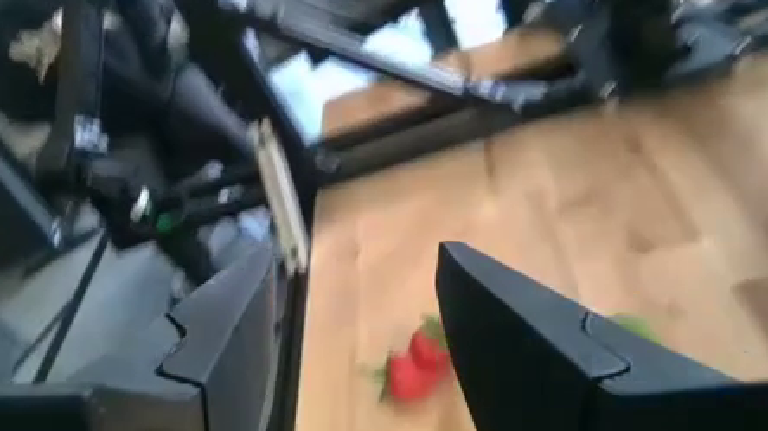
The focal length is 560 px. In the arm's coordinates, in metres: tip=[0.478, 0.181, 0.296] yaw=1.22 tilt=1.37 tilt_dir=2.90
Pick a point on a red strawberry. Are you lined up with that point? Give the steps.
Red strawberry: pixel (429, 341)
Going straight down, the gripper lands: below the image
Offset right in the image ≈ -0.055 m
Offset up in the image ≈ 0.182 m
Image right, in the arm's axes = (cos(yaw), sin(yaw)) = (cos(1.22), sin(1.22)) = (0.344, 0.939)
Image up, in the arm's axes = (-sin(yaw), cos(yaw)) = (-0.939, 0.344)
Move = offset right × image right + offset up × image up = -0.055 × (0.344, 0.939) + 0.182 × (-0.939, 0.344) = (-0.190, 0.011) m
New position = tip + move = (0.478, 0.181) + (-0.190, 0.011) = (0.288, 0.192) m
Distance to move = √((-0.190)² + 0.011²) = 0.190 m
Lined up (within 0.02 m)? 0.190 ≥ 0.02, so no
